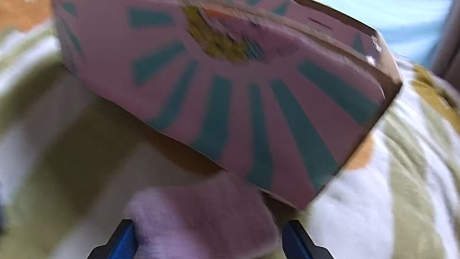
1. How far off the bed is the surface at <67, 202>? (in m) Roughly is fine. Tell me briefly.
Its height is 0.00 meters.
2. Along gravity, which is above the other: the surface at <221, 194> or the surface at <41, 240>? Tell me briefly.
The surface at <221, 194> is higher.
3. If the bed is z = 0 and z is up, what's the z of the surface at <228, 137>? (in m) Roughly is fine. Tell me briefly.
Its height is 0.04 meters.
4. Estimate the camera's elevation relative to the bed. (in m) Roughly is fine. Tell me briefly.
It's 0.14 meters up.
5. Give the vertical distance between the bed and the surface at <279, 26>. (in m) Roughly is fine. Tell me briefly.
It's 0.11 meters up.
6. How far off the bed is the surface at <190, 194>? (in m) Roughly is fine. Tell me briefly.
Its height is 0.03 meters.
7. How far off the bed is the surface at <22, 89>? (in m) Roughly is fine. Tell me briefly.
It's 0.02 meters up.
